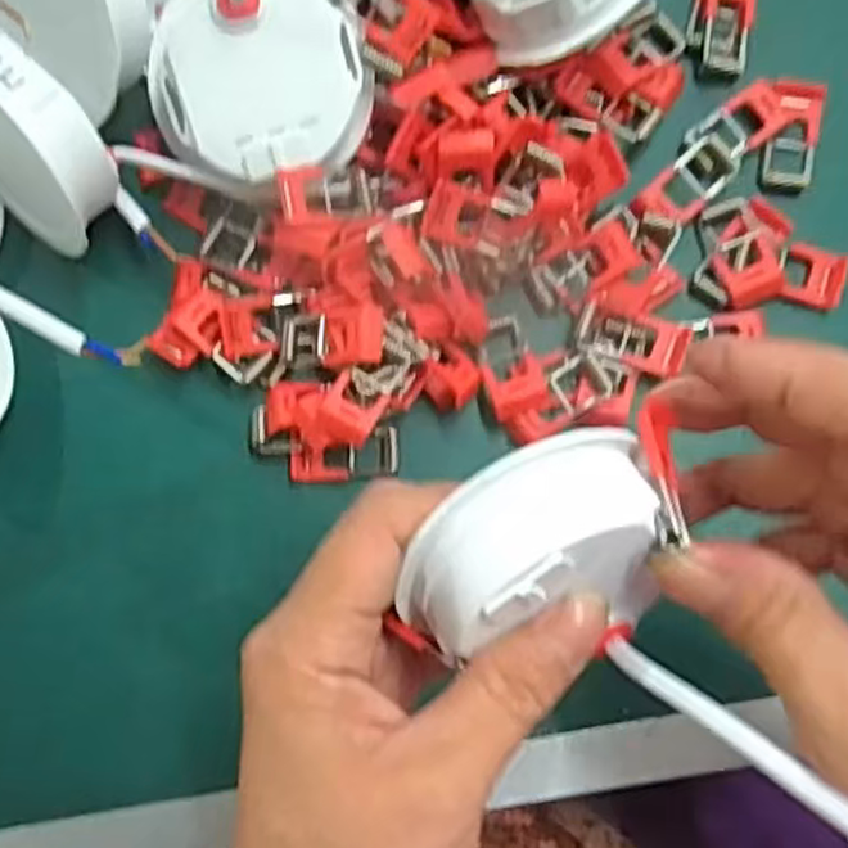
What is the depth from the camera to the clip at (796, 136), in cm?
32.8
